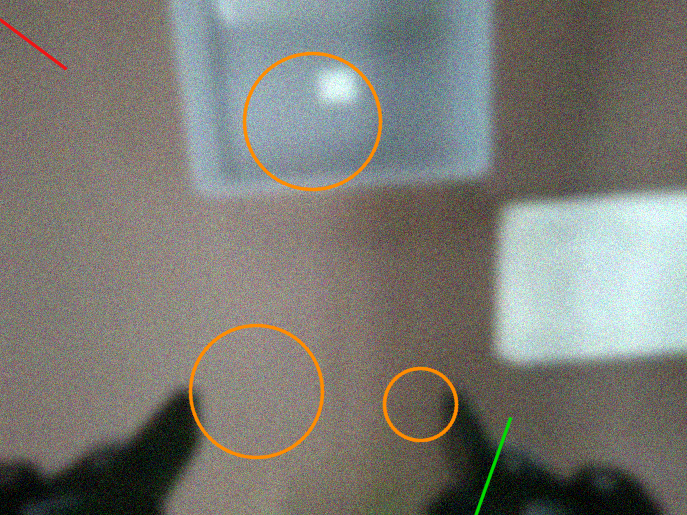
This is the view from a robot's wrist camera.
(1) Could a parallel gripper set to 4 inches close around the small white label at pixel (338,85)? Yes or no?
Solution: yes
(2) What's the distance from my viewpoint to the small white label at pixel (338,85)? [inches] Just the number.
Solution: 20.8
